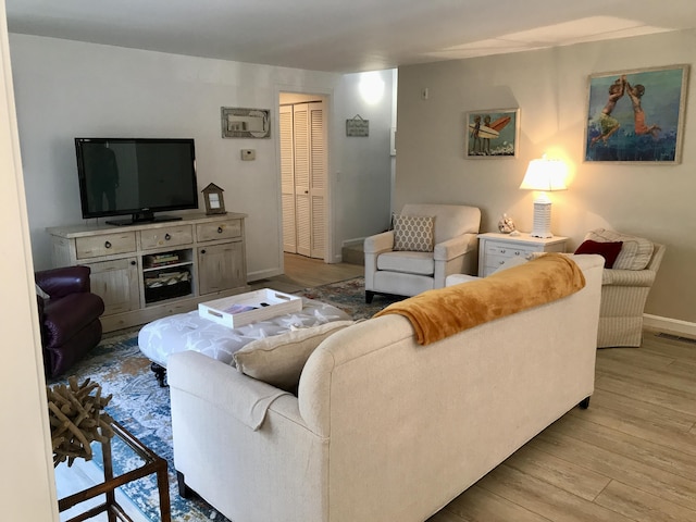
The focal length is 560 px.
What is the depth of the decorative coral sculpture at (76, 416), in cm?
137.6
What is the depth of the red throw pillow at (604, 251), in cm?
414.5
